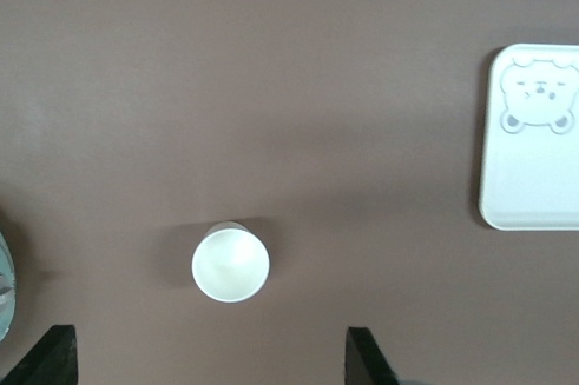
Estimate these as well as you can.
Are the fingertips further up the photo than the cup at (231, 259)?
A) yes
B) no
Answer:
B
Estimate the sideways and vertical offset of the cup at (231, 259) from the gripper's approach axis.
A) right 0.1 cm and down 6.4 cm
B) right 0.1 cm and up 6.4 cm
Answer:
A
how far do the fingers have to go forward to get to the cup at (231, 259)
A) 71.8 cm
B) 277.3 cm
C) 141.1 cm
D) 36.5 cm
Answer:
D
